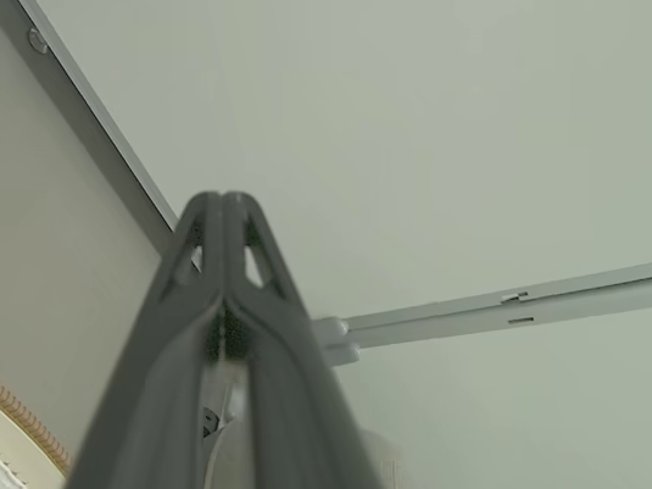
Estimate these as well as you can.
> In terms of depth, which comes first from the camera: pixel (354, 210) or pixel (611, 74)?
pixel (611, 74)
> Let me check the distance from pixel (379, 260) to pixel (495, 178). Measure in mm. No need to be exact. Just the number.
195
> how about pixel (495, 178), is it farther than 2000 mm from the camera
no
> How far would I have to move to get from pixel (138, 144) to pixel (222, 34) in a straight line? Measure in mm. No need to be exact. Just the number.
199
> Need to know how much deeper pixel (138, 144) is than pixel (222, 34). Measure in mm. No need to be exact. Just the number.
105
